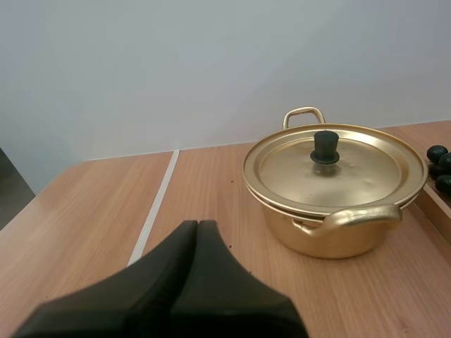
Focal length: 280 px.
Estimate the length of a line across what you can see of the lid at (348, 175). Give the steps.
Real span ≈ 17.0 cm
Endpoints: (256, 143), (411, 198)
Span in the image = √((411 - 256)² + (198 - 143)²) = 164 px
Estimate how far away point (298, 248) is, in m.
0.263
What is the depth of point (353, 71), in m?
0.427
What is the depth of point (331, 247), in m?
0.240
